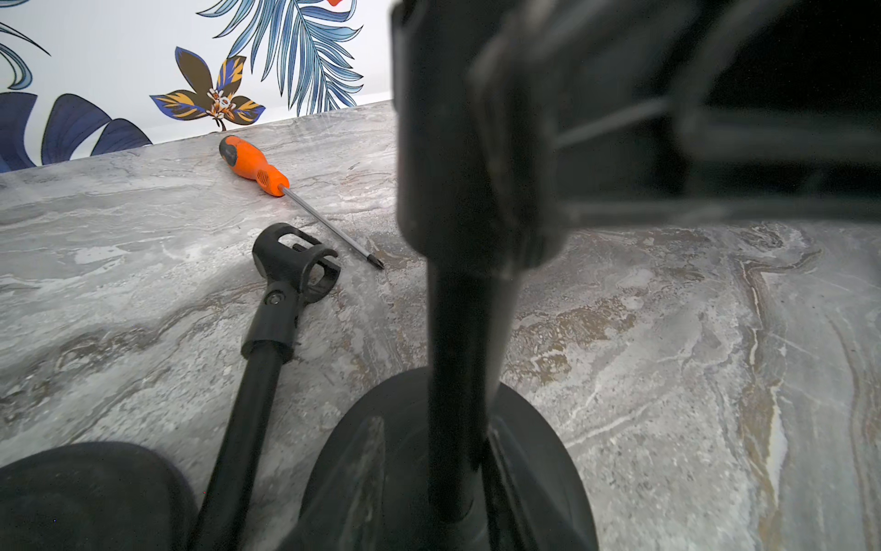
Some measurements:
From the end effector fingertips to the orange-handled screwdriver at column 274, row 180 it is 28 centimeters.
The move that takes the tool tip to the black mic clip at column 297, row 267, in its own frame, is 8 centimeters left, 0 centimeters up and 10 centimeters forward.
